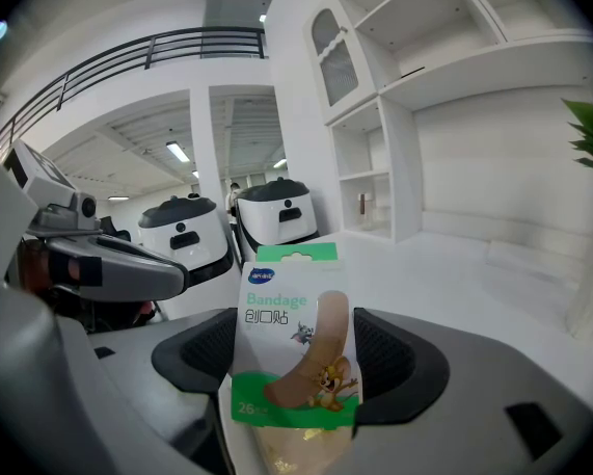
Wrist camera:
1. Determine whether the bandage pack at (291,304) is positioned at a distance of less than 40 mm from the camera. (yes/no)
No.
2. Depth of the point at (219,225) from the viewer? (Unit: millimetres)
974 mm.
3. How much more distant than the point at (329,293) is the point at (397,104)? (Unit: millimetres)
304 mm.
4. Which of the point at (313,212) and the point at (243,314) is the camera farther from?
The point at (313,212).
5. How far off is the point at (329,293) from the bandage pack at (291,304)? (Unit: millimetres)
24 mm.
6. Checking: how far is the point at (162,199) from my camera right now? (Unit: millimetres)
3681 mm.
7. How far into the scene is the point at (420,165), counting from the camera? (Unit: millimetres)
496 mm.
